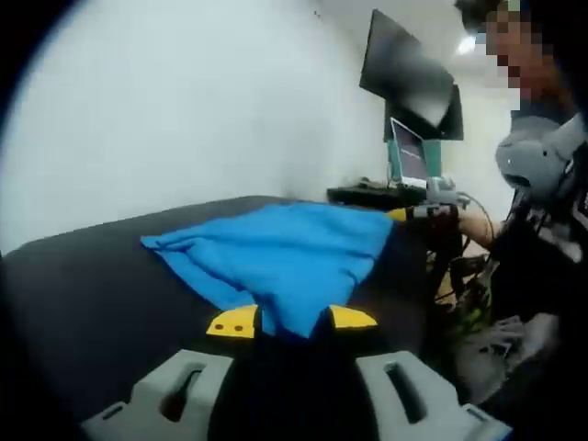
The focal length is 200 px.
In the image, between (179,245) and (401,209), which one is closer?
(179,245)

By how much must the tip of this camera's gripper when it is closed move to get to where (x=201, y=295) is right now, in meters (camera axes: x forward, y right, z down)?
(0.038, -0.091, 0.021)

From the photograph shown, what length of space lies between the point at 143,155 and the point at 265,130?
22.66 inches

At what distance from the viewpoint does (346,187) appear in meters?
1.56

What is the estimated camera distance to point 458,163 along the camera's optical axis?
1646 millimetres

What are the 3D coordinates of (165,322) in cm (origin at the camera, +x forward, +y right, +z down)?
(11.6, -10.9, 8.3)

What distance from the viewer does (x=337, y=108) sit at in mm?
1322

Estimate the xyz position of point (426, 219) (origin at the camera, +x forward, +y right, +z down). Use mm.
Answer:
(375, 293, -5)

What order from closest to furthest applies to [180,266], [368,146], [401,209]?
[180,266] → [401,209] → [368,146]

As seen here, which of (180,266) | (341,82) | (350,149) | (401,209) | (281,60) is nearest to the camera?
(180,266)

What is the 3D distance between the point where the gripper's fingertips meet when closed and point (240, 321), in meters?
0.04

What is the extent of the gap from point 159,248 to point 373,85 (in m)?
0.71

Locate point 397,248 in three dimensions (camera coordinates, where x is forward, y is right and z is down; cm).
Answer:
(29.5, 16.6, 4.6)

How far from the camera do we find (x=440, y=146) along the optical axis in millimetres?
768

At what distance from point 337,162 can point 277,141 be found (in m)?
0.70

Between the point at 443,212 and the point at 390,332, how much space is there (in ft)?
1.18

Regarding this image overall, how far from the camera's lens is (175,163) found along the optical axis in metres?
0.55

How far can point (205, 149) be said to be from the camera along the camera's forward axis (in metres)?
0.63

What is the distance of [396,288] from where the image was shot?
0.608ft

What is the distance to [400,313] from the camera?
5.67 inches

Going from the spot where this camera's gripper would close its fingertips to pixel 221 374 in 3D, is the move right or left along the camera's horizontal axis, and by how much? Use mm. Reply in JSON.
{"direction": "left", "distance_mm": 22}

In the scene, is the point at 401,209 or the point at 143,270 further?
the point at 401,209

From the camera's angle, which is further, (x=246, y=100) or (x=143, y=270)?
(x=246, y=100)

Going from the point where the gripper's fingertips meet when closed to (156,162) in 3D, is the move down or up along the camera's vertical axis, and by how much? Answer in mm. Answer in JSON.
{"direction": "up", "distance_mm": 243}

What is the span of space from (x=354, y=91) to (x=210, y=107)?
1.47 metres

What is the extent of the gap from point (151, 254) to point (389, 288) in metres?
0.33

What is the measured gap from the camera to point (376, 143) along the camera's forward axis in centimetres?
204.9
